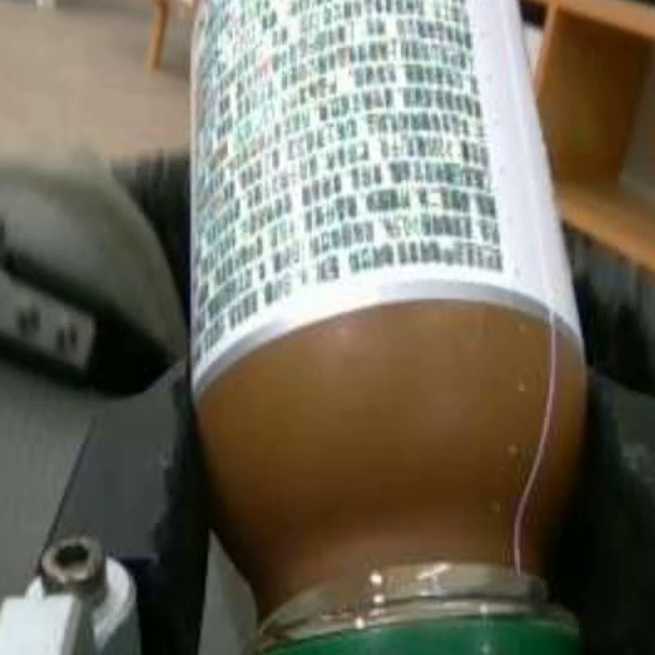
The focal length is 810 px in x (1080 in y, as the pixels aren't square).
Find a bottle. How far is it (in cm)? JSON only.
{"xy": [393, 376], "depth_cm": 9.6}
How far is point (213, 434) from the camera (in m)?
0.108
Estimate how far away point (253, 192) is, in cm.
10.8
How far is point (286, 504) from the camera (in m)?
0.101
